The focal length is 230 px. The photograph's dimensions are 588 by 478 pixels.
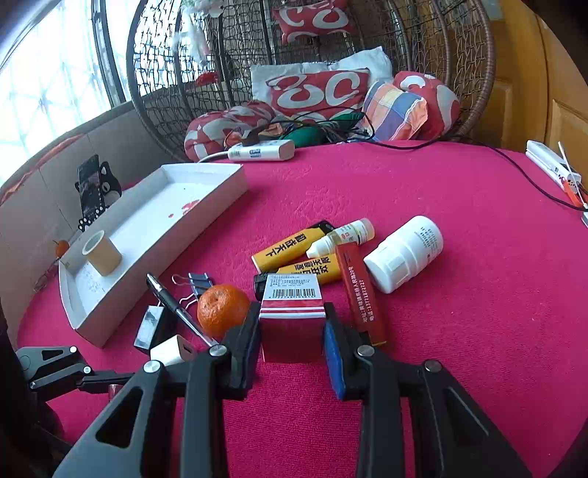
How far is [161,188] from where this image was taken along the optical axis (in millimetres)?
419

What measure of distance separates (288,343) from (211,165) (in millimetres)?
321

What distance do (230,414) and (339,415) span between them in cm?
7.0

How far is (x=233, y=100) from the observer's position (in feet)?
2.421

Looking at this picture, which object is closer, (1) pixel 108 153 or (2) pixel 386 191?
(2) pixel 386 191

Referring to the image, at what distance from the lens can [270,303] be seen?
0.367 ft

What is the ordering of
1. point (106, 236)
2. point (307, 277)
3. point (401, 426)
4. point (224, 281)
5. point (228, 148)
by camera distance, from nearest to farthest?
point (401, 426) < point (307, 277) < point (224, 281) < point (106, 236) < point (228, 148)

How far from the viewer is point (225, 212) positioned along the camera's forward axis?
0.294 meters

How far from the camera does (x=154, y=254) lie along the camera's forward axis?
0.213 metres

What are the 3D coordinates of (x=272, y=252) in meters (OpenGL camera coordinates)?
(-0.017, -0.003, -0.201)

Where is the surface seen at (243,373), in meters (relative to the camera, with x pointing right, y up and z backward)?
(-0.016, -0.043, -0.069)

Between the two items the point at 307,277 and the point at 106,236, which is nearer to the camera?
the point at 307,277

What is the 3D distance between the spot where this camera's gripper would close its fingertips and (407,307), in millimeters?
85

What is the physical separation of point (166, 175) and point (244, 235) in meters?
0.313

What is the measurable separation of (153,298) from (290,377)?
0.167 m

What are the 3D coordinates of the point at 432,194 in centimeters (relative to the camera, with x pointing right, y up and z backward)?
(17.0, 6.5, -23.0)

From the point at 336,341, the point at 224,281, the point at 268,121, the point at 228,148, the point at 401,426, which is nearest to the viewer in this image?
the point at 401,426

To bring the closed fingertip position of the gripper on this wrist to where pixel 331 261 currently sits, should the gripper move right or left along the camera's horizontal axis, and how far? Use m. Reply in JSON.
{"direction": "right", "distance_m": 0.031}

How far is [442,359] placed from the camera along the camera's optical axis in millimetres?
110

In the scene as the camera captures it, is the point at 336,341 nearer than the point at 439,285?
Yes

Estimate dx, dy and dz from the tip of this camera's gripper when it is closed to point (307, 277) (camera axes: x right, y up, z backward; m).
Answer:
(0.009, 0.018, -0.016)

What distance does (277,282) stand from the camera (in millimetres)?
137

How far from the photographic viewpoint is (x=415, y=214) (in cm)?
21.2

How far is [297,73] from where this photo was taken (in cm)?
72.5

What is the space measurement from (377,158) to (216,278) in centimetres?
29.4

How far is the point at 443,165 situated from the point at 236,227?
31.5 cm

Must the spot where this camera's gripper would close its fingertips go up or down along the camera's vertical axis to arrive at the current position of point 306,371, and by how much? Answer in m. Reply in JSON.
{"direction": "down", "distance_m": 0.043}
